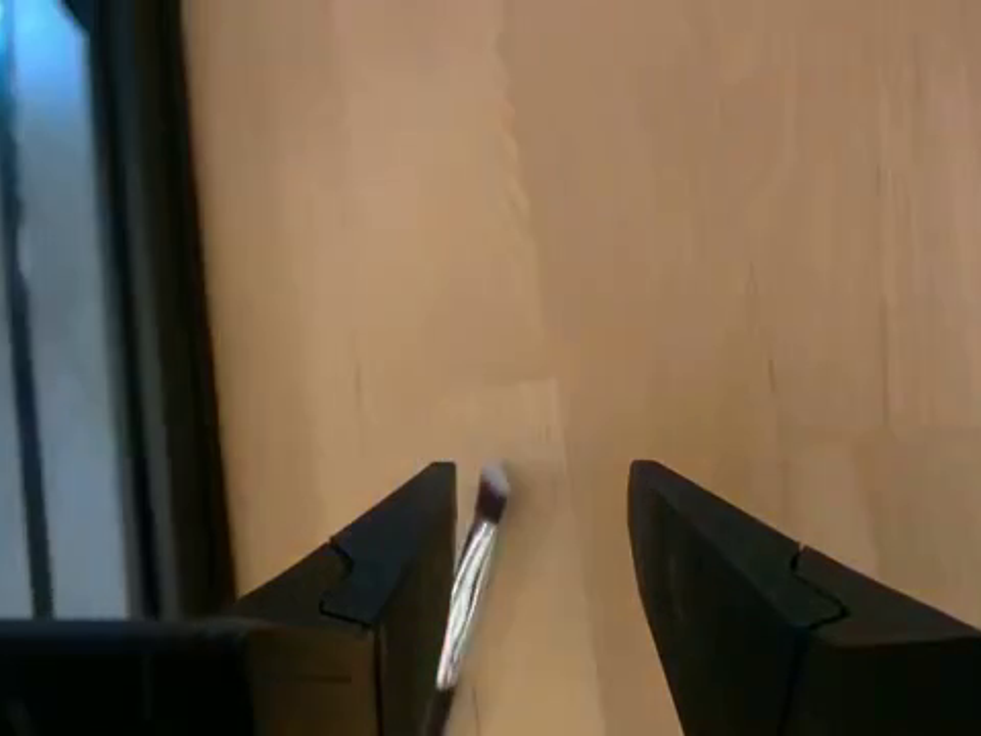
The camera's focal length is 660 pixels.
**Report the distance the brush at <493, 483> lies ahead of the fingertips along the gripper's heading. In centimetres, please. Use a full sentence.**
Along where the gripper points, the separation between its tips and the brush at <493, 483> is 6.1 centimetres.

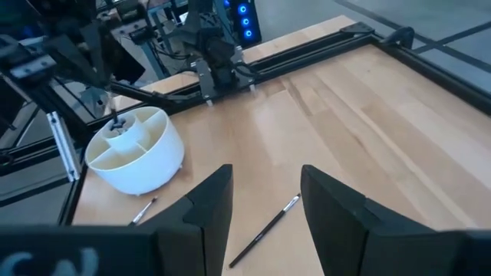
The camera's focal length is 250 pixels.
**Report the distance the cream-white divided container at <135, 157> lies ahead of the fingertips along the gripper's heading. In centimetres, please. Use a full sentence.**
Along where the gripper points, the separation between its tips and the cream-white divided container at <135, 157> is 27.7 centimetres.

